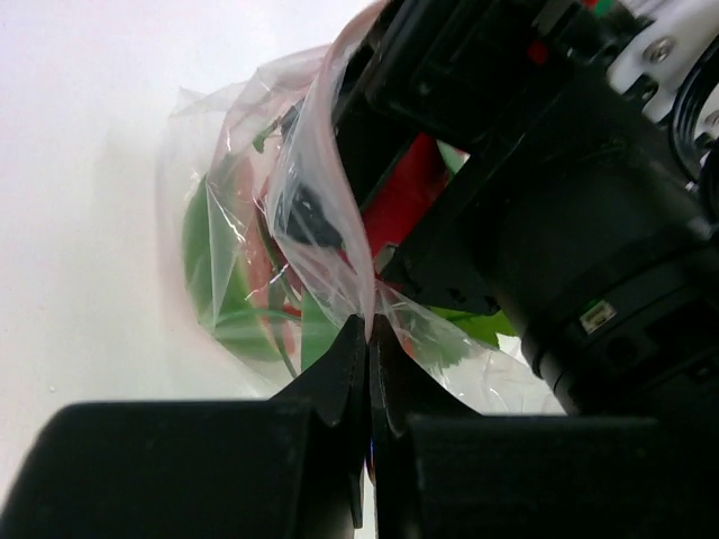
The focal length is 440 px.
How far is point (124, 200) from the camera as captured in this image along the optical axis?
319mm

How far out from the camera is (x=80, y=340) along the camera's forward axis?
272mm

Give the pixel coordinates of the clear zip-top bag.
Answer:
[240, 168]

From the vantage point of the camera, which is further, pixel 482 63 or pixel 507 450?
pixel 482 63

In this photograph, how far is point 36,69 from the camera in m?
0.320

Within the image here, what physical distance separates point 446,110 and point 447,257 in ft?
0.151

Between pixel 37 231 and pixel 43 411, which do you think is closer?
pixel 43 411

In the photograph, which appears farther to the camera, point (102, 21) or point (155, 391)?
point (102, 21)

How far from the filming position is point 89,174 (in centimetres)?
31.2

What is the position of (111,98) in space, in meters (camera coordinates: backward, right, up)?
(-0.343, -0.201, 0.136)

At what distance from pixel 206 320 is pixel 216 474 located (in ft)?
0.975

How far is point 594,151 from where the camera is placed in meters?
0.115

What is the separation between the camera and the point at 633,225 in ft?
0.347

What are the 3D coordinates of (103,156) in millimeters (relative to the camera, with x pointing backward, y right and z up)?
(-323, -194, 84)

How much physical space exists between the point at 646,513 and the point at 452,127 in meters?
0.107

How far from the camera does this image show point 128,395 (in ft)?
0.903

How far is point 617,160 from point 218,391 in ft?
0.915

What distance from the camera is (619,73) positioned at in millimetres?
110
